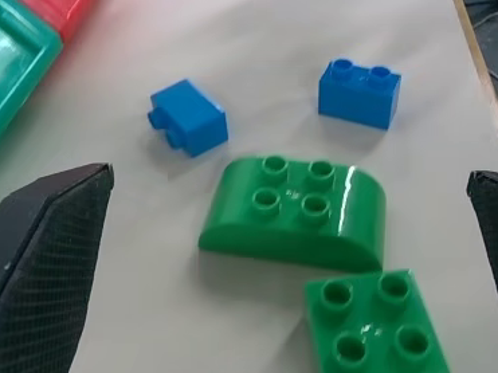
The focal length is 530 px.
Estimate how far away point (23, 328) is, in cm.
6.3
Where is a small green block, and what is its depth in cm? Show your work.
Location: (375, 341)
Endpoints: (315, 353), (436, 332)
Span in the image = √((436 - 315)² + (353 - 332)²) = 123 px
Physical span ≈ 3.3 cm
Distance = focal length × physical span / span in the image = 530 × 3.3 / 123 = 14.2 cm
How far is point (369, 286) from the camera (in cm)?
15.5
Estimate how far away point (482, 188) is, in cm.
9.8
